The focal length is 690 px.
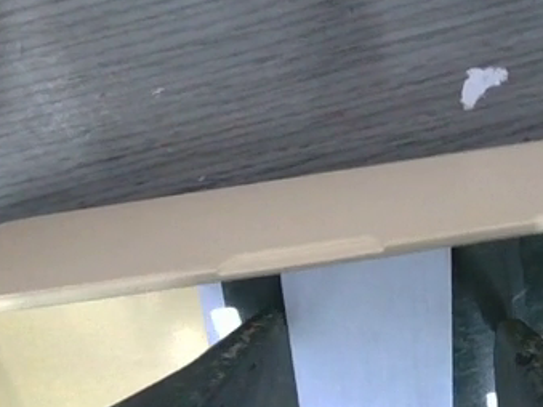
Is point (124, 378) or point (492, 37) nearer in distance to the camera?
point (492, 37)

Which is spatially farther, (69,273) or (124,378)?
(124,378)

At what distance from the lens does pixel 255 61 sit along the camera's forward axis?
13.7 centimetres

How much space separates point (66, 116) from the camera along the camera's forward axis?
14.5 centimetres

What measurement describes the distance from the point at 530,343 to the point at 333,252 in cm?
4.1

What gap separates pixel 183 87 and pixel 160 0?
0.016m

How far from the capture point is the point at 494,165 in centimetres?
12.0

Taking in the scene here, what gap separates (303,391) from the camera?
0.159 metres

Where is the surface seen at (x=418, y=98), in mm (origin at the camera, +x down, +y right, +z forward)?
(-21, 29, 136)

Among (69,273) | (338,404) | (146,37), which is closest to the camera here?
(69,273)

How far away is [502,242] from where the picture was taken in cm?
13.9

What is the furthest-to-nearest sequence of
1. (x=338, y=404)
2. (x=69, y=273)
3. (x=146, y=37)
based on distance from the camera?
(x=338, y=404), (x=146, y=37), (x=69, y=273)

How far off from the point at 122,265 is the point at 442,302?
0.069m

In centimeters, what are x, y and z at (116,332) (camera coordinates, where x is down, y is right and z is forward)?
(2.8, -3.3, 15.9)

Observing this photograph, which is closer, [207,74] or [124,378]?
[207,74]

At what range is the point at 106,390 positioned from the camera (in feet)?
0.541

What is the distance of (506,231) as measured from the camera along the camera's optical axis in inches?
3.87

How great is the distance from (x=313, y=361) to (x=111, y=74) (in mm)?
73

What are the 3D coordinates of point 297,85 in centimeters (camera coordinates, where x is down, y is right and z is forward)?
(-2.3, 0.6, 13.8)

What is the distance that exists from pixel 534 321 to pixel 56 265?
97 mm

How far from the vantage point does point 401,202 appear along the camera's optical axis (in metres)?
0.113

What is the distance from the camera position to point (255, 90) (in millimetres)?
139
